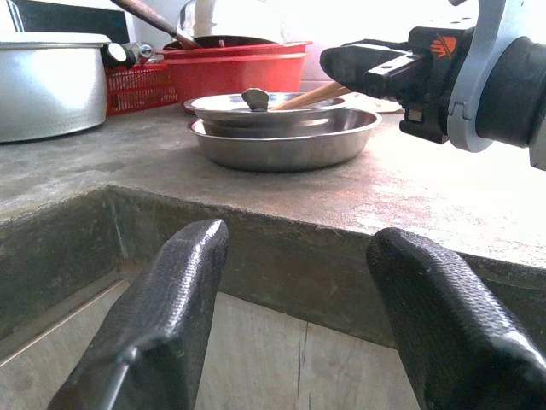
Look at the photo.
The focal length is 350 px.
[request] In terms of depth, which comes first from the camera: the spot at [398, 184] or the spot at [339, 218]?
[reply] spot at [339, 218]
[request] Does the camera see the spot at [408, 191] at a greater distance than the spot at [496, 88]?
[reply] yes
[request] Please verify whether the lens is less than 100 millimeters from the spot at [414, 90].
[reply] no
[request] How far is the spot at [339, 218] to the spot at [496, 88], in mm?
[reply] 104
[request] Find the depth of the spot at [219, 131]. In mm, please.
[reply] 315
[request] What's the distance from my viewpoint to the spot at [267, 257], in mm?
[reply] 234
